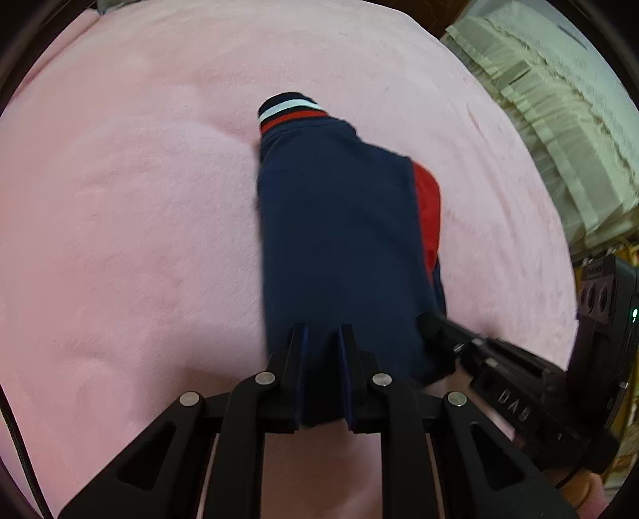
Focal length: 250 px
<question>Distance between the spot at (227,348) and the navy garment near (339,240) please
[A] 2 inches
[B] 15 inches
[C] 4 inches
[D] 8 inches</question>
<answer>C</answer>
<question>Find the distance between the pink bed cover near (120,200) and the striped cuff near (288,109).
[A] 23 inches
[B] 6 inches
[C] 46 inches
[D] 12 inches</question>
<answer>B</answer>
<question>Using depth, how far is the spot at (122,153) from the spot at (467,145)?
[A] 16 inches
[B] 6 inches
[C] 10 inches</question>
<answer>A</answer>
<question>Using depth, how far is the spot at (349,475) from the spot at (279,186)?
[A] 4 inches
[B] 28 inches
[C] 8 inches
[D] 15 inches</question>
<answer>C</answer>
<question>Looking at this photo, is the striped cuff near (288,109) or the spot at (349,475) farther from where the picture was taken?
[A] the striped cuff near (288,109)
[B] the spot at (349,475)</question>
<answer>A</answer>
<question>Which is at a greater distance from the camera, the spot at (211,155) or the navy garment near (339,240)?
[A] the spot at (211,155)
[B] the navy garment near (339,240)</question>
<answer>A</answer>
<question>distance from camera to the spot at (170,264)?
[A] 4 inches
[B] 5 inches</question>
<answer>B</answer>
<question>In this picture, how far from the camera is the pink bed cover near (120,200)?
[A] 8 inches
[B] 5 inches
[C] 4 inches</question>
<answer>B</answer>
